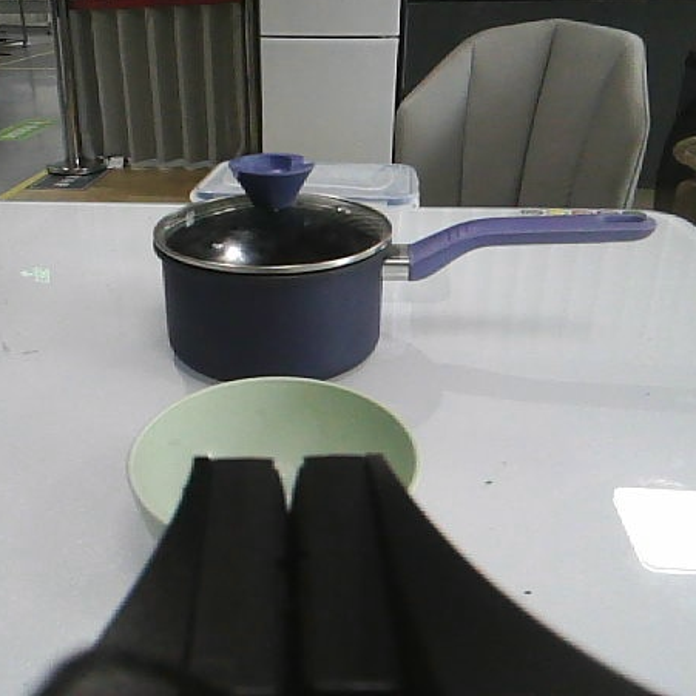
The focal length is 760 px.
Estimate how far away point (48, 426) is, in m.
0.483
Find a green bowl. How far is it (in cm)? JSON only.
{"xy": [272, 435], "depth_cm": 42.7}
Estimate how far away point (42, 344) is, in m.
0.584
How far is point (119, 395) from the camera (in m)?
0.518
